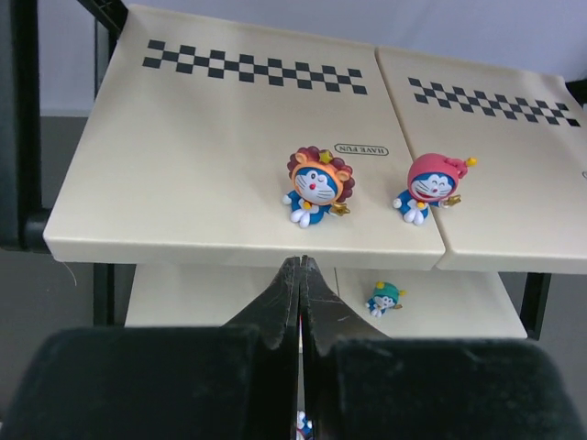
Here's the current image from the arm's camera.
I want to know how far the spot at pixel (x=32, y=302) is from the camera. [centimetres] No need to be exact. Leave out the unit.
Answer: 37
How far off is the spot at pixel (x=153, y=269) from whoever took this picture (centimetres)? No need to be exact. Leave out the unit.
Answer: 39
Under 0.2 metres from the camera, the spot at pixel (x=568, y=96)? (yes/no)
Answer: No
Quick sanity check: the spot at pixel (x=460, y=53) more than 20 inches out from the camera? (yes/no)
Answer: Yes
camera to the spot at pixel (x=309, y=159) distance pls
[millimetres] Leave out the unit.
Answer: 190
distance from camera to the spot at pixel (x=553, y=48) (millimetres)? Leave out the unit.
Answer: 662
